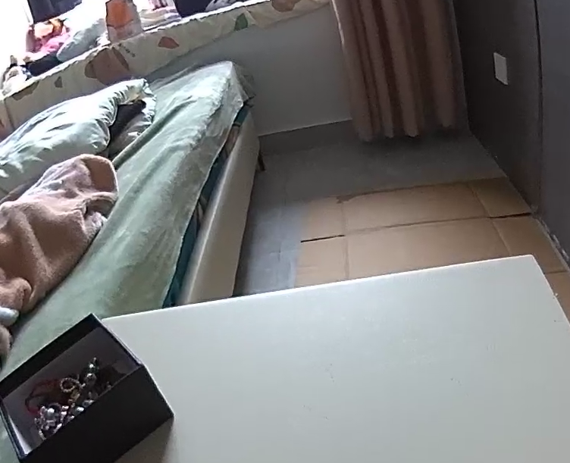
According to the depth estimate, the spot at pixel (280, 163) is 1860 mm from the camera.
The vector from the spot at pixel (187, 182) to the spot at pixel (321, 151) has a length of 1055 mm.
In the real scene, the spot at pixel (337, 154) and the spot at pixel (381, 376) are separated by 1554 mm, point to point.
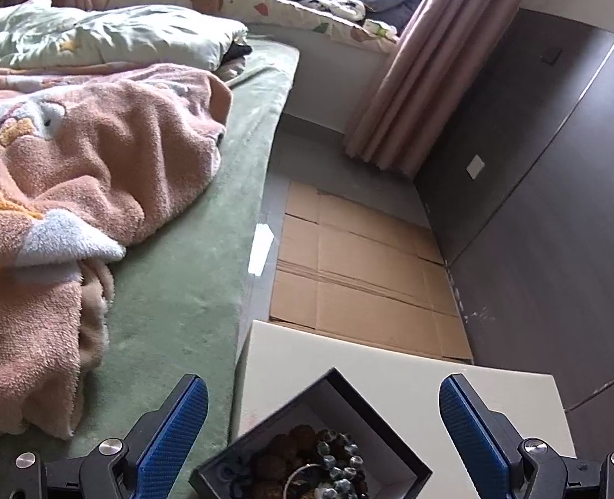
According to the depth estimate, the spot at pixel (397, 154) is 1599 mm from the camera.
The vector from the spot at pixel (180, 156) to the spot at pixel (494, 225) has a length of 1094 mm.
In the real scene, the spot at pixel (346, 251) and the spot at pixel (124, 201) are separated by 920 mm, point to point.
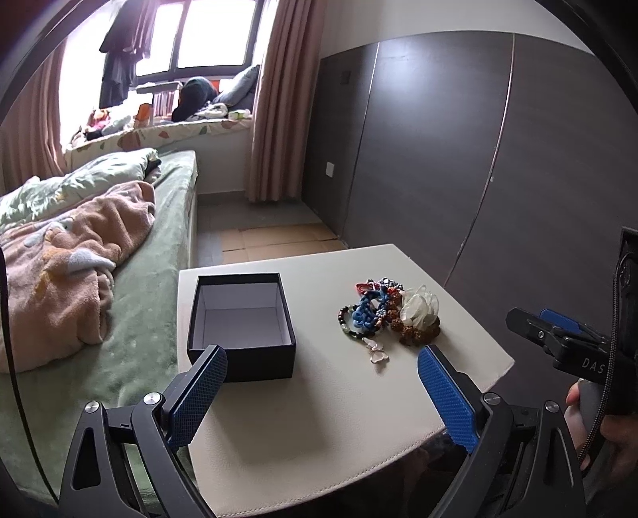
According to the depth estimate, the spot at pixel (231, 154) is 1526 mm from the camera.
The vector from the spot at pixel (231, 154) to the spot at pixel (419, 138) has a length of 1311 mm.
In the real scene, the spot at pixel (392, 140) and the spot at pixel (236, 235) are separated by 991 mm, point to point.
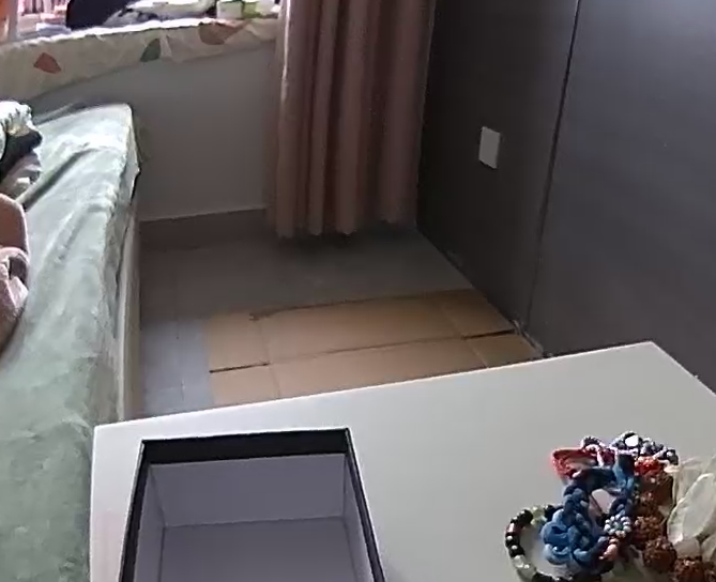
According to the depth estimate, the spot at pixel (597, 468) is 346 mm from the camera.
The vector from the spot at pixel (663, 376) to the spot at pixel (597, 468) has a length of 165 mm.
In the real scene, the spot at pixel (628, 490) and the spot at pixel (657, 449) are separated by 62 mm, point to point.
